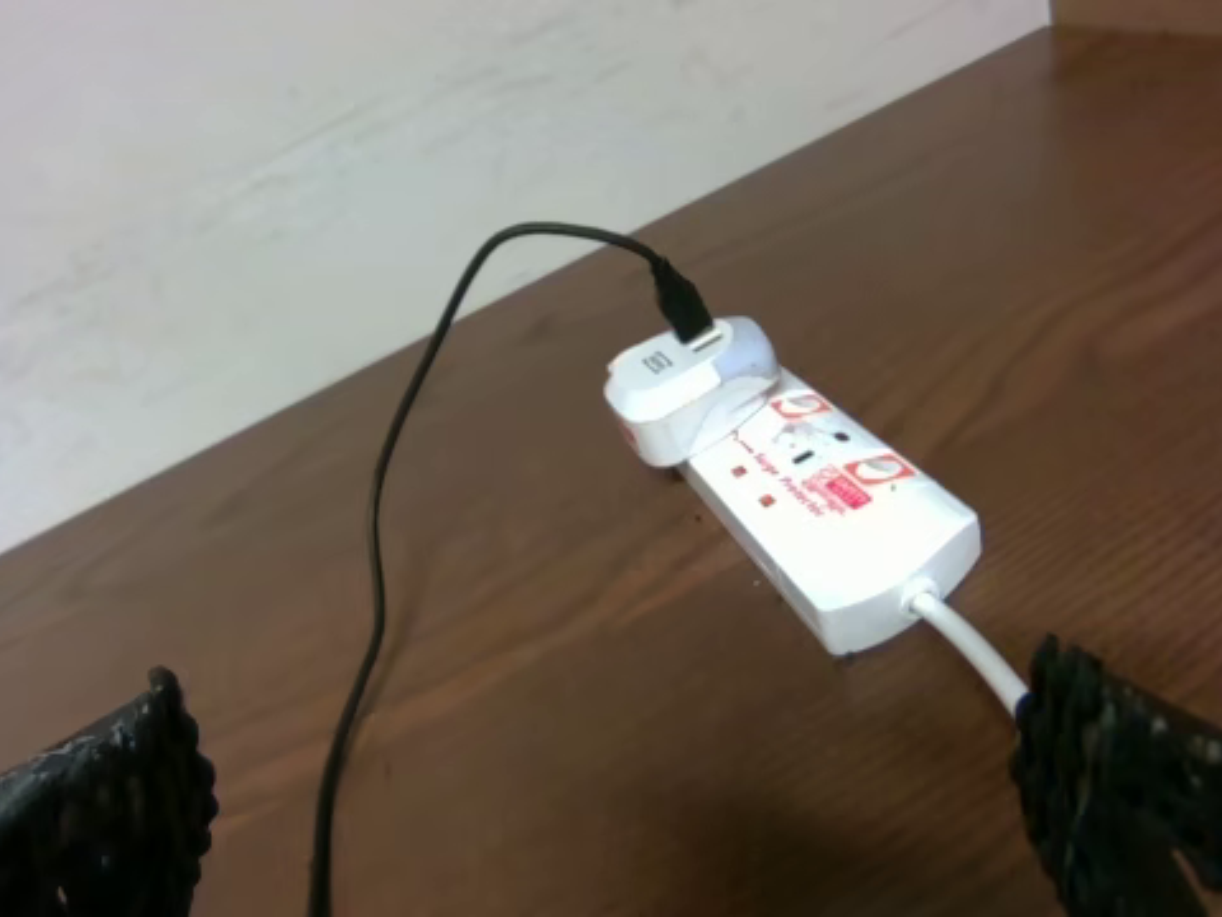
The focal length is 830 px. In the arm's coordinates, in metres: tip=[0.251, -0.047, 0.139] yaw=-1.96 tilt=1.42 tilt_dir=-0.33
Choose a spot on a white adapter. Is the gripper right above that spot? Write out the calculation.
White adapter: at (673, 385)
Where the gripper would land: below the image
Error right in the image ≈ 0.002 m
Error up in the image ≈ 0.224 m
Image right, in the arm's axes = (cos(yaw), sin(yaw)) = (cos(-1.96), sin(-1.96)) = (-0.379, -0.925)
Image up, in the arm's axes = (-sin(yaw), cos(yaw)) = (0.925, -0.379)
Move = error right · image right + error up · image up = 0.002 · (-0.379, -0.925) + 0.224 · (0.925, -0.379) = (0.206, -0.087) m
New position = tip + move = (0.251, -0.047) + (0.206, -0.087) = (0.457, -0.134) m
Length of the move = √(0.206² + (-0.087)²) = 0.224 m
Lined up (within 0.02 m)? 0.224 ≥ 0.02, so no
